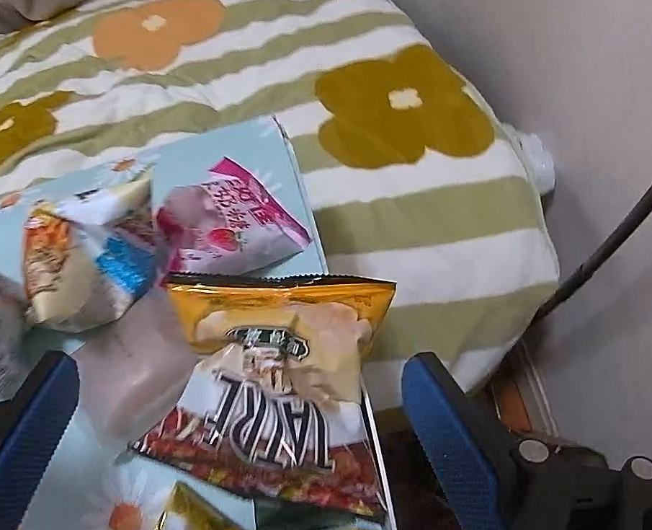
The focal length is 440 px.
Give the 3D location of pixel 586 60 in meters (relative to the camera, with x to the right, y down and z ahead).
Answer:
(0.390, -0.275, 0.505)

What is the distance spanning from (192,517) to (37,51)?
1025mm

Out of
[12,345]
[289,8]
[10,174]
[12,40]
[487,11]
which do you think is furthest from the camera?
[12,40]

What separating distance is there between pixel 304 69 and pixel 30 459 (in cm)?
70.3

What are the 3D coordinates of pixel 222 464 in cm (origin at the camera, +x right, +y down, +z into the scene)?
(-4.0, 8.4, 16.8)

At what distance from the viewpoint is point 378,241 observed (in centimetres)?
52.5

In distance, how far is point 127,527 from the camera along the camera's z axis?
0.20 meters

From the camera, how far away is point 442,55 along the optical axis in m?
0.91

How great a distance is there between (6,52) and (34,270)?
103.6 cm

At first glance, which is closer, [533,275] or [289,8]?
[533,275]

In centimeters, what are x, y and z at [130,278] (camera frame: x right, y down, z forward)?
(-11.5, 0.9, 24.2)

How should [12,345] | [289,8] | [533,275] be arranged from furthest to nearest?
[289,8] > [533,275] > [12,345]

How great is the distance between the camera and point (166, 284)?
225 millimetres

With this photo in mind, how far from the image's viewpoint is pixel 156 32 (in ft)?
2.46

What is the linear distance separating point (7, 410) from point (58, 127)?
73.0 cm

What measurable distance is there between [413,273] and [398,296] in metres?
0.03

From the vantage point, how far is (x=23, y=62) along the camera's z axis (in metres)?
0.76

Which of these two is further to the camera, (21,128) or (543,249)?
(21,128)

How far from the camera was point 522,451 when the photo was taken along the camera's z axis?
0.258ft

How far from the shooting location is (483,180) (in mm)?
544

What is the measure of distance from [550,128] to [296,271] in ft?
1.92

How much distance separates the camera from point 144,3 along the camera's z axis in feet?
2.62

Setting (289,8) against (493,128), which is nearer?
(493,128)
